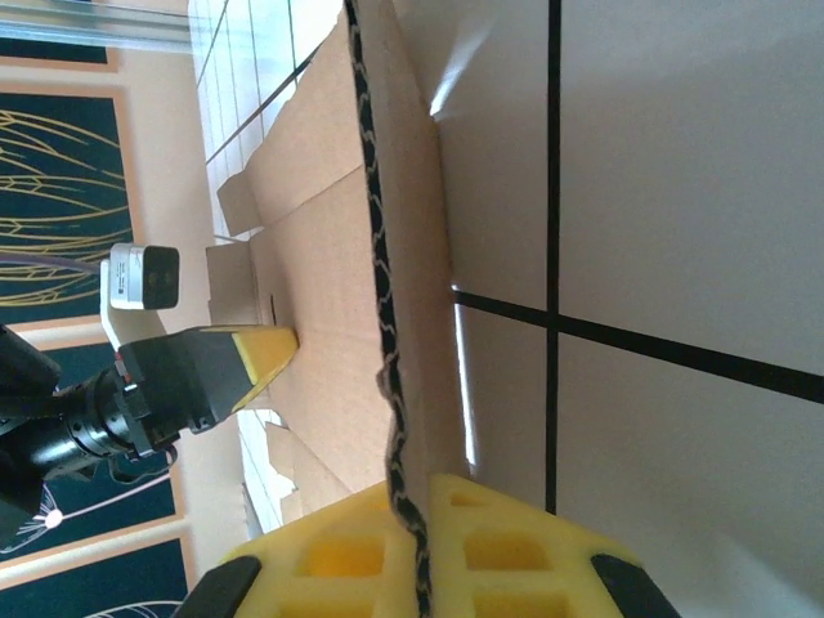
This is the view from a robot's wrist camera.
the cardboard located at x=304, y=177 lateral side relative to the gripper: Left.
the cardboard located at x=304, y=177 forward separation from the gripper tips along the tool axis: 20 centimetres.
